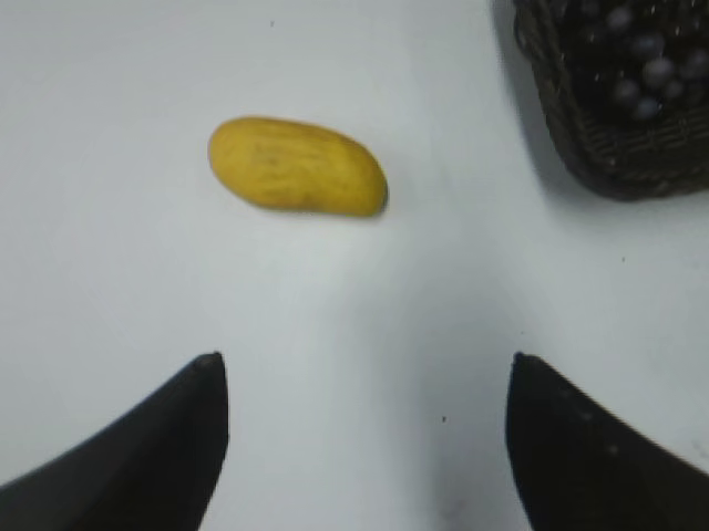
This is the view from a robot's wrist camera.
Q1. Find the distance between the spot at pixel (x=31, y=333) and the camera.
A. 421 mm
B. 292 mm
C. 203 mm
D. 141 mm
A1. A

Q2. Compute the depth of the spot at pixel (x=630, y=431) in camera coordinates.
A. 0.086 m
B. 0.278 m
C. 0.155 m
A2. A

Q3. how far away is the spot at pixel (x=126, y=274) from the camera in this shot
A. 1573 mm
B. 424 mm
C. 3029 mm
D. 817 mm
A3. B

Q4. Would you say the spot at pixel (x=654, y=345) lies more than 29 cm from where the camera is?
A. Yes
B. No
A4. A

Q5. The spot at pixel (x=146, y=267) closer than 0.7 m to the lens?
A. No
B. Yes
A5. B

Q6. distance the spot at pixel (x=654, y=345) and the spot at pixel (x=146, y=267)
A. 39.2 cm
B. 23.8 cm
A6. A

